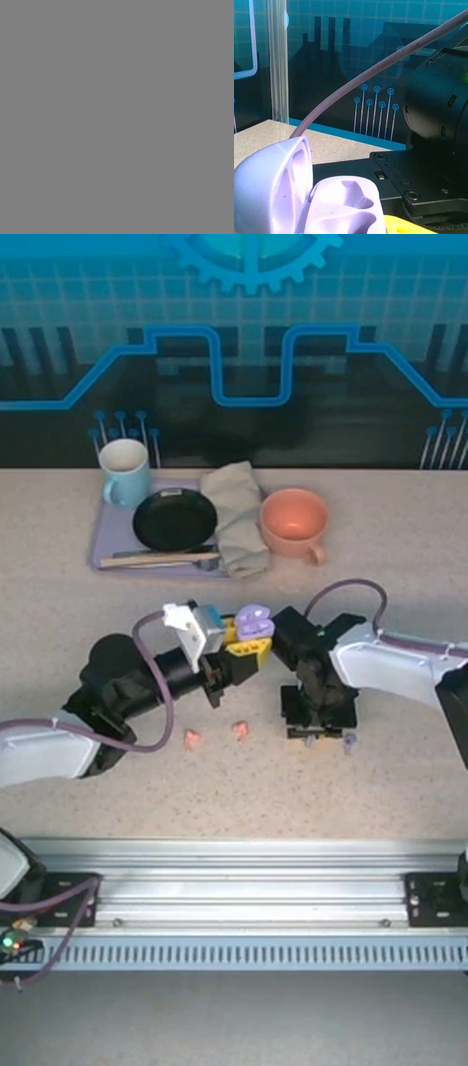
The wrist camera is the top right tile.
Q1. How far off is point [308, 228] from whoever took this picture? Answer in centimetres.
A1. ~6.2 centimetres

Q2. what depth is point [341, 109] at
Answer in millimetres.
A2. ~779 millimetres

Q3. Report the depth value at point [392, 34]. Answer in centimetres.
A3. ~66.1 centimetres

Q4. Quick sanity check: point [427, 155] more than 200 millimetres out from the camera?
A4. no

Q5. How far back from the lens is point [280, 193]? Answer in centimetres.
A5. ~6.1 centimetres

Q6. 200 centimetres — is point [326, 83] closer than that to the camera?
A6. yes

